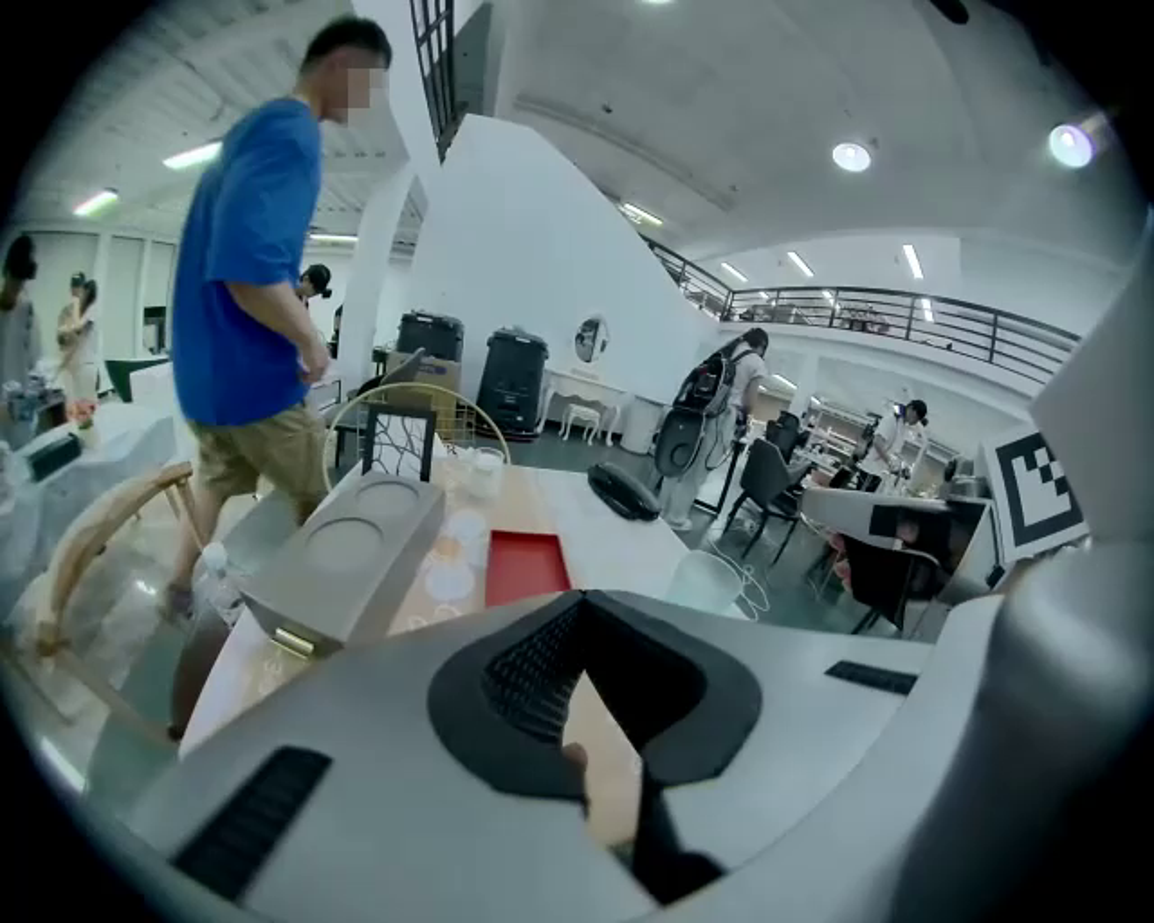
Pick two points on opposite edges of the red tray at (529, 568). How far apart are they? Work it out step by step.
Real size: about 10.3 cm
Edge pixels: (487, 568), (565, 568)
Size in pixels = 565 - 487 = 78 px
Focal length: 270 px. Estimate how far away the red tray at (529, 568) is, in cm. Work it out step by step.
Depth = focal length * real size / size in pixels = 270 * 10.3 / 78 = 35.7 cm
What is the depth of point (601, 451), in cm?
311.7
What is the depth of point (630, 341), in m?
3.352
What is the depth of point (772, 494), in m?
1.545
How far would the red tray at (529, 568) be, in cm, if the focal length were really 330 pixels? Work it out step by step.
Depth = focal length * real size / size in pixels = 330 * 10.3 / 78 = 43.6 cm
